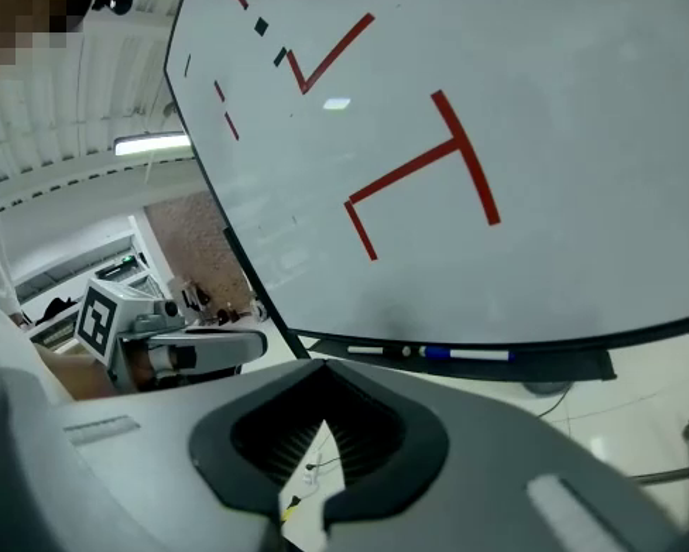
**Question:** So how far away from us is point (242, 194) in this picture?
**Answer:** 37.7 cm

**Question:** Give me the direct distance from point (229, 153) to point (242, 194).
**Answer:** 8.6 cm

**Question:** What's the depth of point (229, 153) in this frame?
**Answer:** 33.5 cm

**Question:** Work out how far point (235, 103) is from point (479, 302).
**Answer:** 45.7 cm

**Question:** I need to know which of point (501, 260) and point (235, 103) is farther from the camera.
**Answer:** Point (235, 103)

